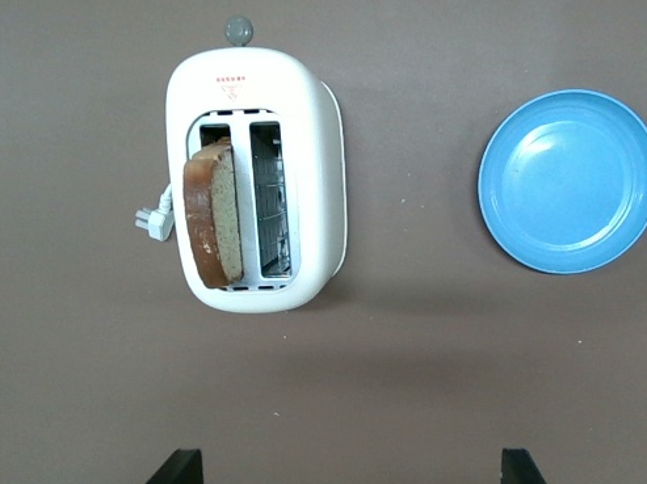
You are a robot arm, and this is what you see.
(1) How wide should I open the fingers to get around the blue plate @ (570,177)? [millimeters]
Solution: I'd put it at 196 mm.
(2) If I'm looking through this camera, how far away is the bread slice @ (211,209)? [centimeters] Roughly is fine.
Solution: The bread slice @ (211,209) sits about 36 cm away.
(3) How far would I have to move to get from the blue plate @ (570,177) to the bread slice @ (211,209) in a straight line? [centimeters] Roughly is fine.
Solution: Roughly 39 cm.
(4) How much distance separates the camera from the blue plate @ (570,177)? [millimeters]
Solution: Approximately 565 mm.
